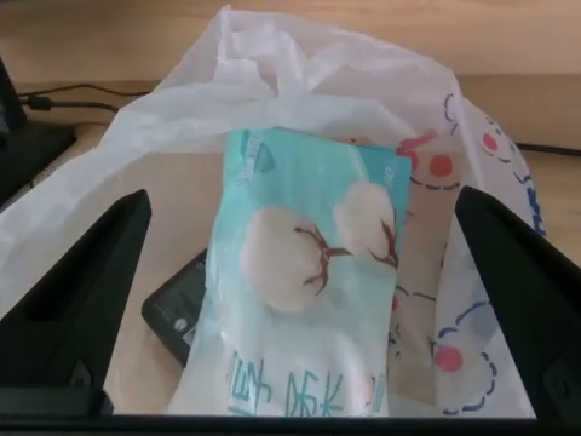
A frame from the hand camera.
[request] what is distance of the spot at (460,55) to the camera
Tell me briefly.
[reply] 364 millimeters.
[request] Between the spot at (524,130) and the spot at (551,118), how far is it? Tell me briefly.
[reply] Roughly 23 millimeters in a straight line.
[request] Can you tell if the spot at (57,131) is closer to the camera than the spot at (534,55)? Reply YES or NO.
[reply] NO
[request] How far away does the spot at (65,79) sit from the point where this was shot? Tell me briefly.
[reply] I'd estimate 541 millimeters.
